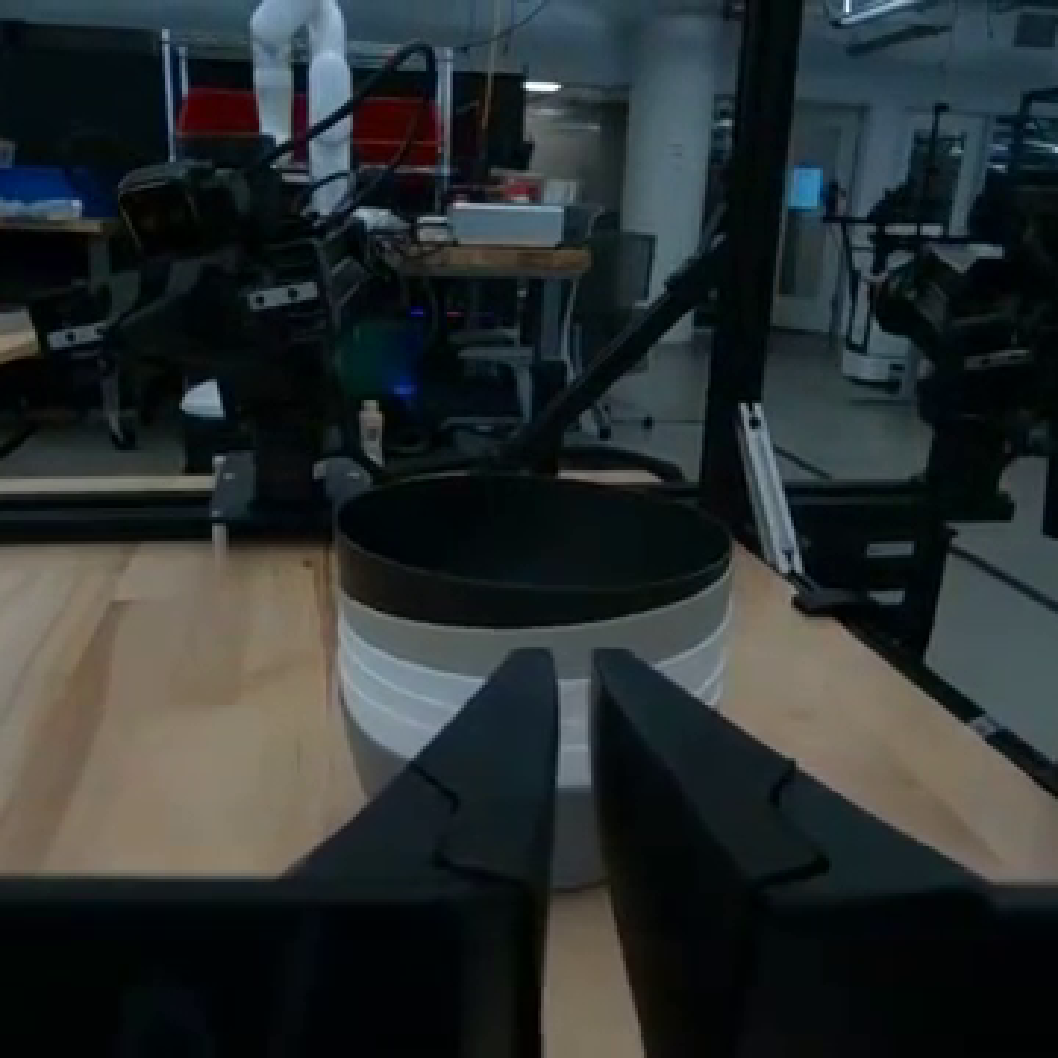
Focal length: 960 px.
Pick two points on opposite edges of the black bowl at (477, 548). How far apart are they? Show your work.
True span ≈ 14.9 cm
Edge pixels: (339, 552), (730, 552)
Span in the image = 730 − 339 = 391 px
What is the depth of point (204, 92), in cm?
367.3
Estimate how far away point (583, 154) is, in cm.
463.4
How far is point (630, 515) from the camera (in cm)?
42.6
